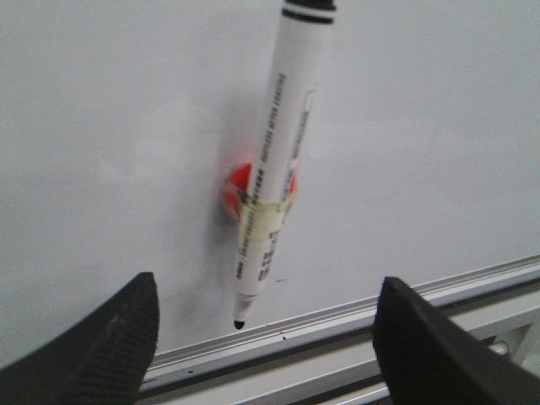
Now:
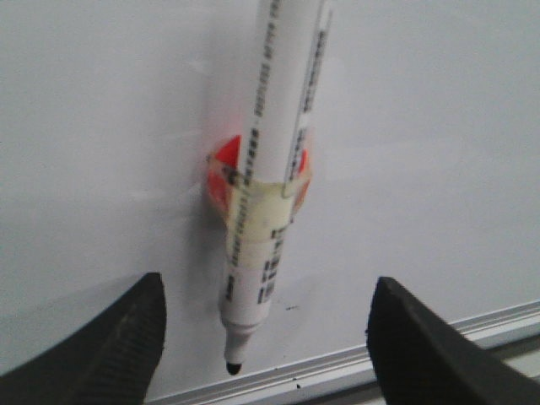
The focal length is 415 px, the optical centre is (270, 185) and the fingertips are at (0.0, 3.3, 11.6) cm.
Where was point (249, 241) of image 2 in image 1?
[254, 240]
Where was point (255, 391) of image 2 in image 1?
[250, 342]
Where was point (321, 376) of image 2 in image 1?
[303, 330]
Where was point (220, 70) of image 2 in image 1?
[237, 116]
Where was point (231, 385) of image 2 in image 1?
[235, 337]
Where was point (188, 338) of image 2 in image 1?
[204, 303]
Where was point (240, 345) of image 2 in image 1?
[245, 308]
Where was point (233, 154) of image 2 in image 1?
[244, 180]
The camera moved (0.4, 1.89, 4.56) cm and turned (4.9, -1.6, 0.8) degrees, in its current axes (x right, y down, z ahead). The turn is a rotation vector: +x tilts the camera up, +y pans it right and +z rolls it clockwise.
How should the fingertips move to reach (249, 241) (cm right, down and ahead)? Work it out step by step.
In image 1: (254, 240)
Lens distortion: small
Corrected for the turn = (254, 240) rotated by (-4.9, 1.6, -0.8) degrees = (266, 277)
Disparity in y = 277 − 241 = 36 px
Pixels from centre = 277 − 185 = 92 px
Depth = (focal length × move down − pixels from centre × move ahead) / disparity = (415 × 1.89 − 92 × 4.56) / 36 = (784.35 − 419.52) / 36 = 364.83 / 36 = 10.1 cm
Right of the camera = (x − centre x) × depth / focal length = (249 − 270) × 10.1 / 415 = -0.5 cm
Down from the camera = (y − centre y) × depth / focal length = (241 − 185) × 10.1 / 415 = 1.4 cm
Offset = (right, down, depth) − fingertips = (-0.5, 1.4, 10.1) − (0.0, 3.3, 11.6) = (-0.5, -1.9, -1.5) cm
Between the fingers? no
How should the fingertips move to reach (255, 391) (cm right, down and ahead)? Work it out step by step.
In image 1: (250, 342)
Lens distortion: small
Corrected for the turn = (250, 342) rotated by (-4.9, 1.6, -0.8) degrees = (264, 384)
Disparity in x = 264 − 255 = 9 px, too small to triangulate
Estimated depth ≈ 16.8 cm
Right of the camera = (x − centre x) × depth / focal length = (255 − 270) × 16.8 / 415 = -0.6 cm
Down from the camera = (y − centre y) × depth / focal length = (391 − 185) × 16.8 / 415 = 8.3 cm
Offset = (right, down, depth) − fingertips = (-0.6, 8.3, 16.8) − (0.0, 3.3, 11.6) = (-0.6, 5.0, 5.2) cm
Between the fingers? no
